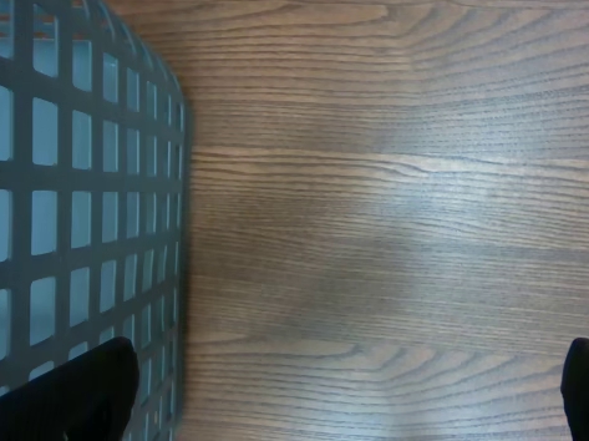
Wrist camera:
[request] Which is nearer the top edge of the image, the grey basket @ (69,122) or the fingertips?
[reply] The grey basket @ (69,122) is nearer the top of the image than the fingertips.
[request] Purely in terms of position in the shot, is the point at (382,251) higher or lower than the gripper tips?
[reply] In the shot, the point at (382,251) appears higher than the gripper tips.
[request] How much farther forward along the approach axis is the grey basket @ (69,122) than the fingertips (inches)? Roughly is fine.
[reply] About 5 inches, forward only.
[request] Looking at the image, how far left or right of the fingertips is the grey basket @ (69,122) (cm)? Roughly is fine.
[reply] Approximately 13 centimetres left.
